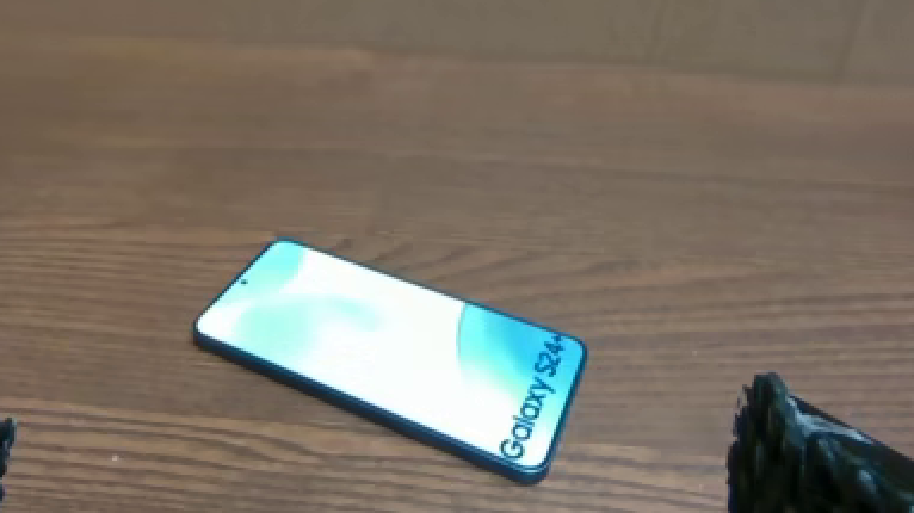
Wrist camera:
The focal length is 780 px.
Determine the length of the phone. 16 cm
